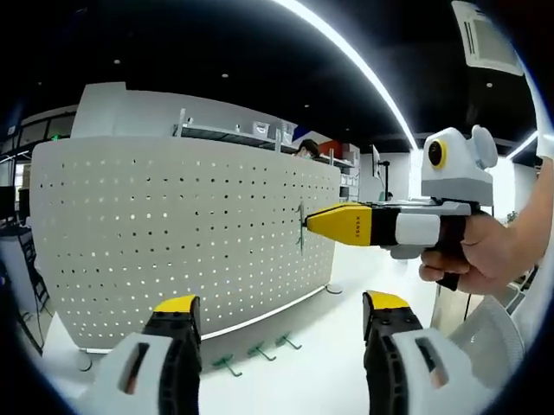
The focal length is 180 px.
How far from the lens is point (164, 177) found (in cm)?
22.3

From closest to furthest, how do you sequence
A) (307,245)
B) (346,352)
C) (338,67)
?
(346,352), (307,245), (338,67)

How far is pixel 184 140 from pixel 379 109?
399.9 cm

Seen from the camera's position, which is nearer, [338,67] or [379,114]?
[338,67]

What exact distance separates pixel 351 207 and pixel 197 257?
250 millimetres

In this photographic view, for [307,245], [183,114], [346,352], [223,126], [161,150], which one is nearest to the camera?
[161,150]

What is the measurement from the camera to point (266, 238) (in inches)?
14.17

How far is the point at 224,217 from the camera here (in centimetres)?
29.6

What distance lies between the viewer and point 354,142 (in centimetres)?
475.3

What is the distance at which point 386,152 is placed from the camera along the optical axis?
16.239 ft

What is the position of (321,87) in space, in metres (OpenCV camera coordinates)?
(0.691, -2.055, 2.470)

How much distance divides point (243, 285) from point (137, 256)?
208 mm

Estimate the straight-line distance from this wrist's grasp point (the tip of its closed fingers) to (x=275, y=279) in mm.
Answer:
286

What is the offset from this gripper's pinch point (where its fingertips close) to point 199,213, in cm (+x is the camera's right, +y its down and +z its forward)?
(-12.2, -4.8, 14.2)

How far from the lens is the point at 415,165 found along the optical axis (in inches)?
169.30

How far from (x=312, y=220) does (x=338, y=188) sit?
41.0cm

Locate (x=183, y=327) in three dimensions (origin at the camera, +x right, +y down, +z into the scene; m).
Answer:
(-0.045, 0.054, 0.064)

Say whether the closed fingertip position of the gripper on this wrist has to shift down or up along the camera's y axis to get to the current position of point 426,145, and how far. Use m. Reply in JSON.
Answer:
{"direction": "up", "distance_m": 0.114}

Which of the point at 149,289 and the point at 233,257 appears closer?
the point at 149,289

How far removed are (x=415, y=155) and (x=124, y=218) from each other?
20.561 ft

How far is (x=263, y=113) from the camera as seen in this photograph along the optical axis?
3186 millimetres

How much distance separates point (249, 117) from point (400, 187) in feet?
15.052

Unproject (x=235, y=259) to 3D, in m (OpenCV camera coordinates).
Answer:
(-0.081, 0.087, 0.318)

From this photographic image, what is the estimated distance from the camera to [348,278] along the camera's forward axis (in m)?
0.589

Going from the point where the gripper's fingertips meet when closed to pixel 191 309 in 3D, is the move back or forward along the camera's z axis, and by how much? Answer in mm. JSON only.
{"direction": "back", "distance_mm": 42}

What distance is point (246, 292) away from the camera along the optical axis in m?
0.342

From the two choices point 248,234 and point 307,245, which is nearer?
point 248,234
